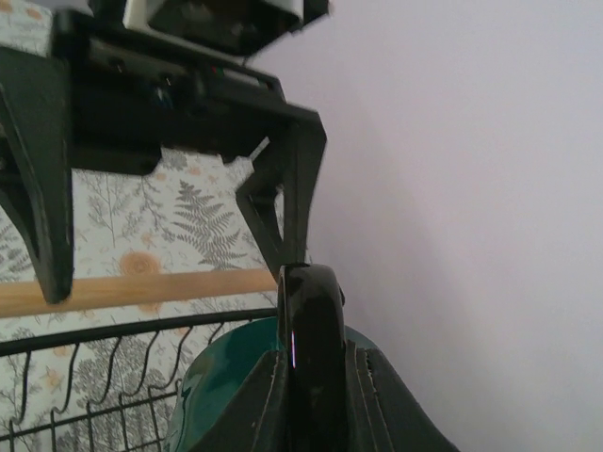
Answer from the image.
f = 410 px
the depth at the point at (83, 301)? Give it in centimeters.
23.1 cm
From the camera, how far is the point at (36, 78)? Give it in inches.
5.2 in
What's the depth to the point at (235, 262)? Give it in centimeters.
56.0 cm
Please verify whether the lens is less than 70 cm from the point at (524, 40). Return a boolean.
true
